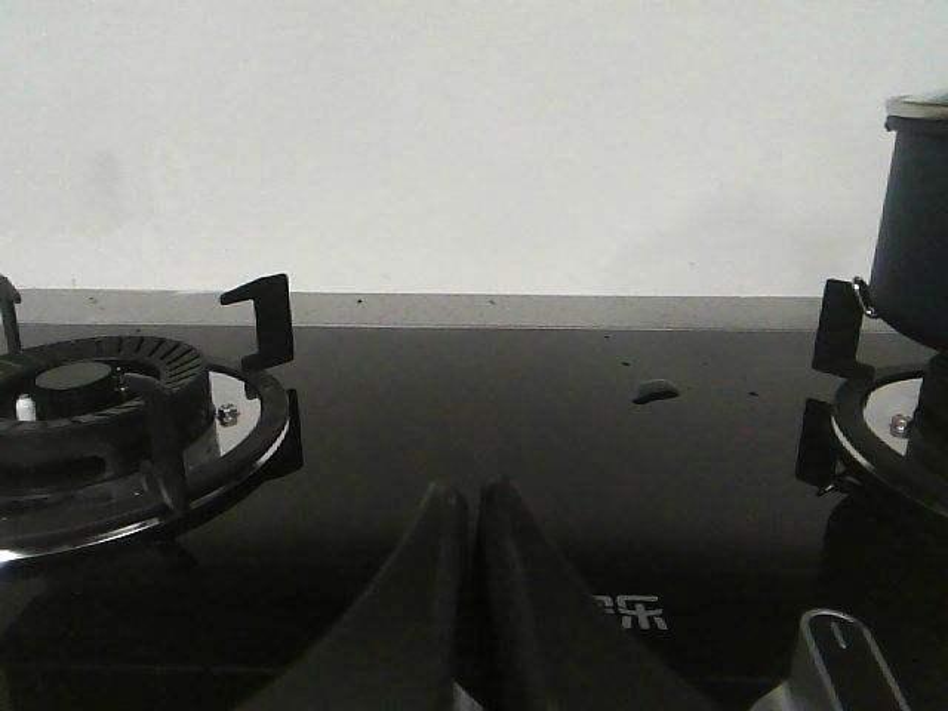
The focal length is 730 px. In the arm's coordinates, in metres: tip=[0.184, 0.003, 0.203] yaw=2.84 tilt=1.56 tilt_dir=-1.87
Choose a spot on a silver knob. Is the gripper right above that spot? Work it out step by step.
Silver knob: pixel (845, 664)
Spot straight below the gripper: below the picture
Error right in the picture ~ 0.080 m
Error up in the picture ~ 0.023 m
Picture right, in the arm's axes = (cos(yaw), sin(yaw)) = (cos(2.84), sin(2.84)) = (-0.955, 0.297)
Picture up, in the arm's axes = (-sin(yaw), cos(yaw)) = (-0.297, -0.955)
Move = error right * picture right + error up * picture up = 0.080 * (-0.955, 0.297) + 0.023 * (-0.297, -0.955) = (-0.083, 0.002) m
Target = tip + move = (0.184, 0.003) + (-0.083, 0.002) = (0.101, 0.005) m
Distance to move = sqrt((-0.083)**2 + 0.002**2) = 0.083 m
Lined up (within 0.02 m)? 0.083 >= 0.02, so no
